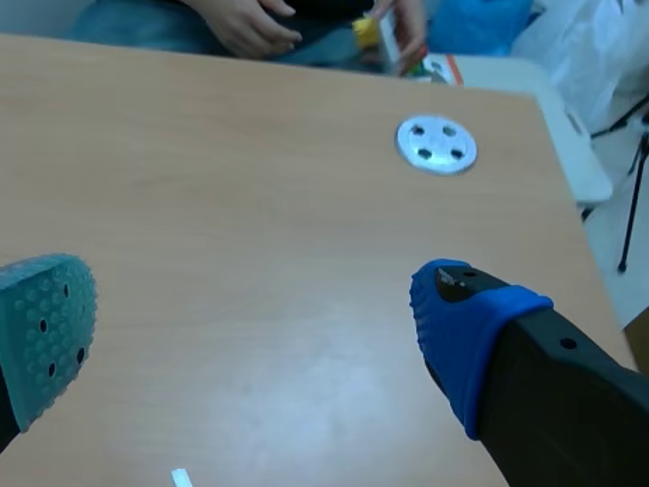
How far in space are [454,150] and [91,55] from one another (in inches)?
13.98

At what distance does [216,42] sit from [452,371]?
2.509 ft

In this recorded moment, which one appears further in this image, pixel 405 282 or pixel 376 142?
pixel 376 142

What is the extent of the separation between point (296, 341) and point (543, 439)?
0.936 ft

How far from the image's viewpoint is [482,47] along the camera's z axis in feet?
5.660

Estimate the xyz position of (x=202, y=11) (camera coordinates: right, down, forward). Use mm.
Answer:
(-159, -302, 719)

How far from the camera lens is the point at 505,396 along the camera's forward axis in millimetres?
98

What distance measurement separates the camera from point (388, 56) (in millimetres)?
768

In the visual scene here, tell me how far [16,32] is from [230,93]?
2.375ft

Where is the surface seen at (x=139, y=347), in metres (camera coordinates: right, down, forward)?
(-0.119, 0.067, 0.346)

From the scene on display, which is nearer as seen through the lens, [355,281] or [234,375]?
[234,375]

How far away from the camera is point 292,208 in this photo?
1.442ft

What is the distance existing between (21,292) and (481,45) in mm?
1810

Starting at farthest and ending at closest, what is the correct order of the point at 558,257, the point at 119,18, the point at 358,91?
the point at 119,18
the point at 358,91
the point at 558,257

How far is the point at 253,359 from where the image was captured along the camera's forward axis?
35.3 centimetres

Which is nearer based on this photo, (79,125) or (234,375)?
(234,375)

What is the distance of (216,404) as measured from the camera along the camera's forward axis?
331 mm

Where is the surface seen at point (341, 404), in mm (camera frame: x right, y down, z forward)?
(10, 102, 343)

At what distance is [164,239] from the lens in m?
0.402

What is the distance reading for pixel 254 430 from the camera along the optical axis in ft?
1.065

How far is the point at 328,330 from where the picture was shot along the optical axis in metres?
0.375

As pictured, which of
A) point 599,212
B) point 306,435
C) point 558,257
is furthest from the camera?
point 599,212

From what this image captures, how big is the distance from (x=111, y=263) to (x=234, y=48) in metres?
0.449
